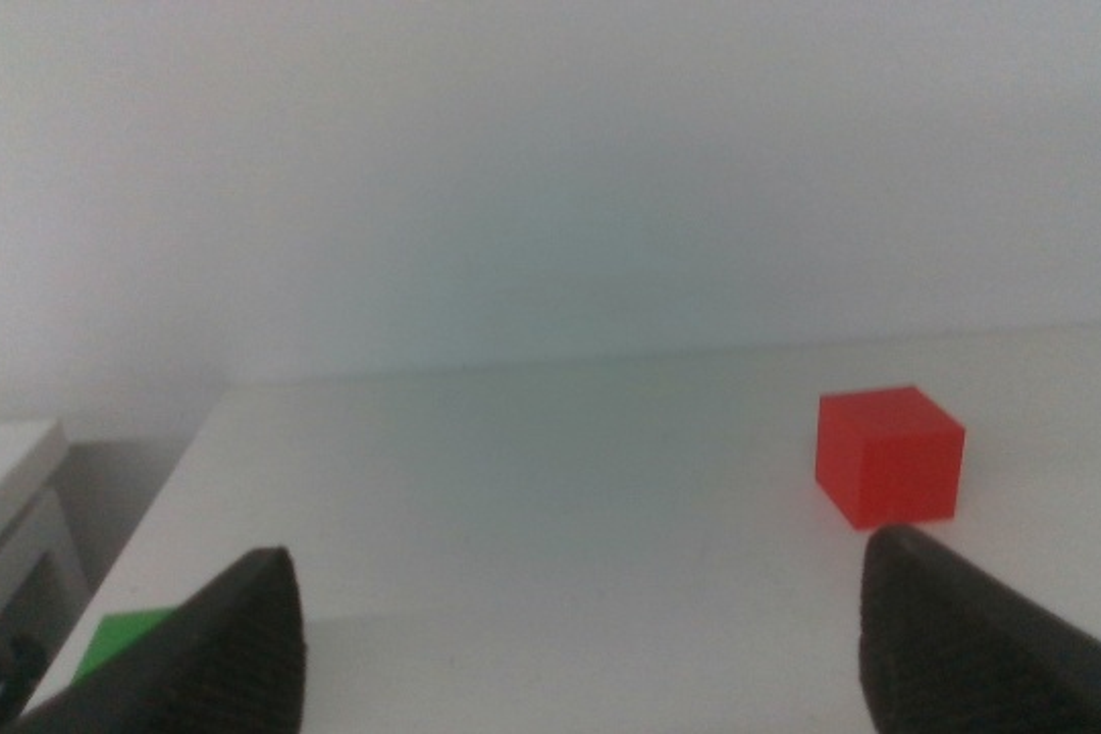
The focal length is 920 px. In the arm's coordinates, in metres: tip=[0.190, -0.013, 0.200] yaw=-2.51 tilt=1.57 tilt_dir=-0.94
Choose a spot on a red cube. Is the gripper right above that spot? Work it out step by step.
Red cube: at (889, 457)
Spot straight below the gripper: below the image
Gap right in the image ≈ 0.145 m
Gap up in the image ≈ 0.290 m
Image right, in the arm's axes = (cos(yaw), sin(yaw)) = (cos(-2.51), sin(-2.51)) = (-0.807, -0.590)
Image up, in the arm's axes = (-sin(yaw), cos(yaw)) = (0.590, -0.807)
Move = gap right * image right + gap up * image up = 0.145 * (-0.807, -0.590) + 0.290 * (0.590, -0.807) = (0.054, -0.320) m
Target = tip + move = (0.190, -0.013) + (0.054, -0.320) = (0.244, -0.333) m
Distance to move = sqrt(0.054^2 + (-0.320)^2) = 0.325 m
Lined up (within 0.02 m)? 0.325 >= 0.02, so no
